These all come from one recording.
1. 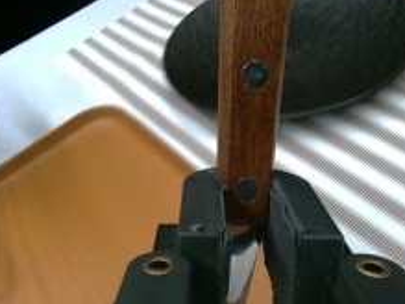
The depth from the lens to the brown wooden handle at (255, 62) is 7.6 cm.
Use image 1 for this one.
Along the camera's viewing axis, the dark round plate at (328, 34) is 34.5 cm out.
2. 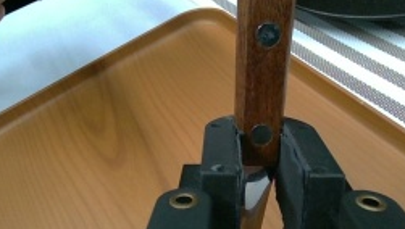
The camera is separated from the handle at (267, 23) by 7.4 cm.
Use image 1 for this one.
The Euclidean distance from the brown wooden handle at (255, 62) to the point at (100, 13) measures 46.4 cm.
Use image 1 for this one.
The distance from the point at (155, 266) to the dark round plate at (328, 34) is 32.3 cm.
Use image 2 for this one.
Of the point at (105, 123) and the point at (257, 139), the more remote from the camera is the point at (105, 123).
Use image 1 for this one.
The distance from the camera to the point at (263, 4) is 7.5 cm.
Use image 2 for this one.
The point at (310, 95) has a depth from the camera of 23.6 cm.
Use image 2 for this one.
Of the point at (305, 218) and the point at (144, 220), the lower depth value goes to the point at (305, 218).
